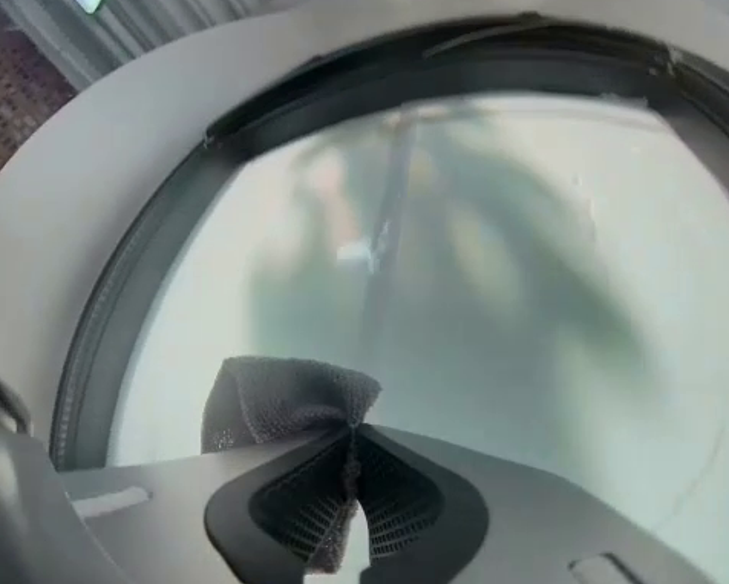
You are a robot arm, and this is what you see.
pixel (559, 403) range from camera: 0.093 meters.
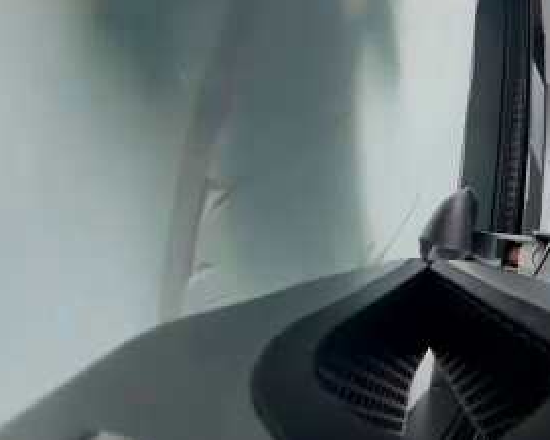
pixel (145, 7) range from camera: 0.106 meters.
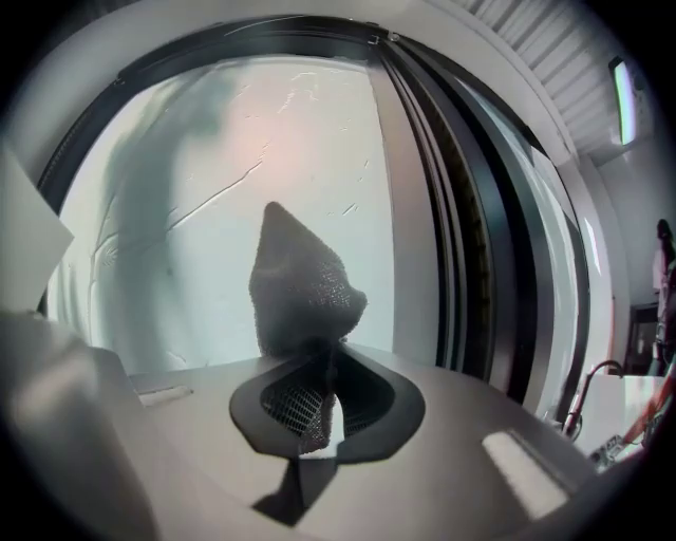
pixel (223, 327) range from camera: 0.110 meters.
